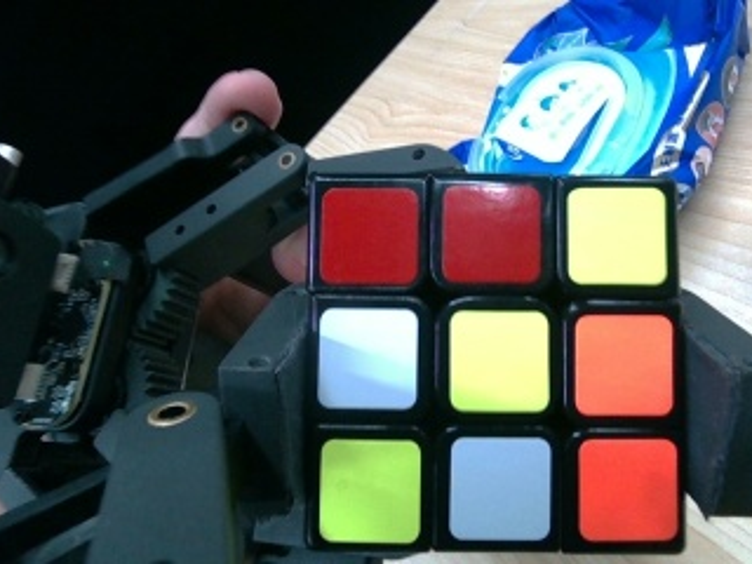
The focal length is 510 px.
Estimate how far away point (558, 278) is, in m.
0.082
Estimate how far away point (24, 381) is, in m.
0.120
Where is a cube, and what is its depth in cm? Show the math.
Pixel: (494, 363)
Edge pixels: (311, 364), (682, 364)
Span in pixels = 682 - 311 = 371 px
Real span: about 5.9 cm
Distance from the camera = focal length * real span / span in pixels = 510 * 5.9 / 371 = 8.1 cm
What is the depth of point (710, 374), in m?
0.074
